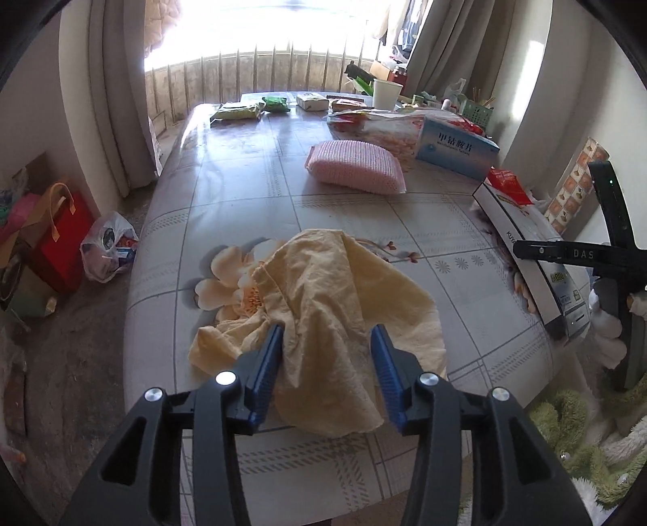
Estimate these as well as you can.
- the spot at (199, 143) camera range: 12.1 inches
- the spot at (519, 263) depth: 7.9 inches
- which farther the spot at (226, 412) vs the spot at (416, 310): the spot at (416, 310)
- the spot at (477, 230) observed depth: 9.5 inches
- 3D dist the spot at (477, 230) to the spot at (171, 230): 12.3 inches
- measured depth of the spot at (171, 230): 7.4 inches
